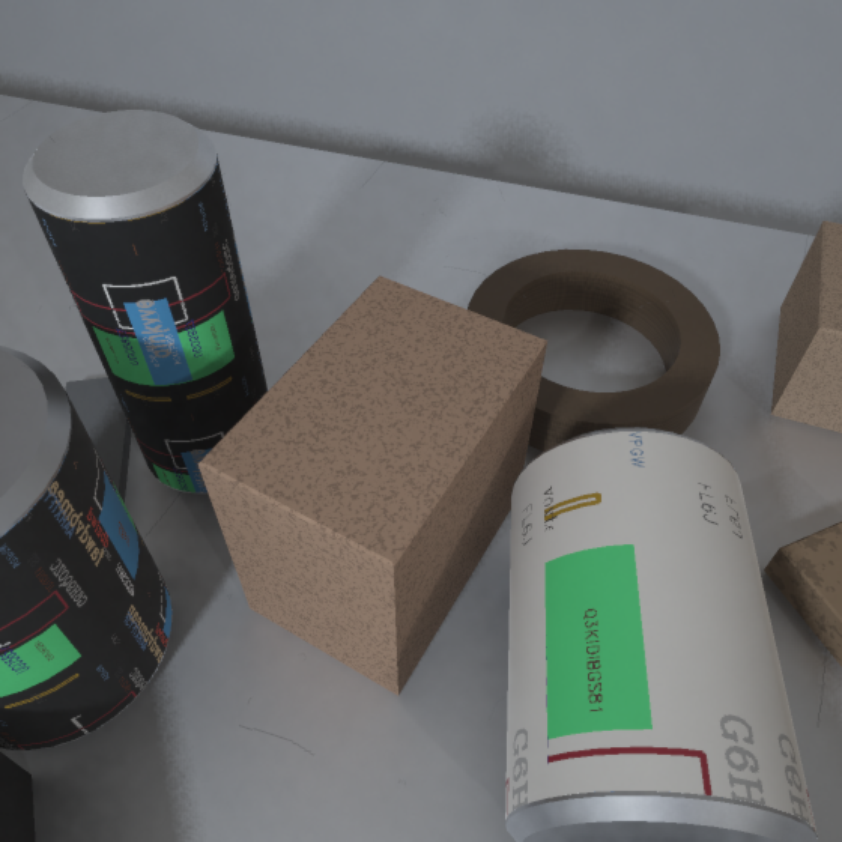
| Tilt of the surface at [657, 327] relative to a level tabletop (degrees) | 90 |
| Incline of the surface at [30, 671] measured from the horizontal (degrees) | 90 |
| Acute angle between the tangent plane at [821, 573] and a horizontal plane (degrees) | 0 |
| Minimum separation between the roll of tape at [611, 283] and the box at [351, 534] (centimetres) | 2.6 |
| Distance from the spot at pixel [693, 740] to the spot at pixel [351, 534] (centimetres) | 9.1 |
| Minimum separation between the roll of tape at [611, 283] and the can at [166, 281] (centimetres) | 8.5 |
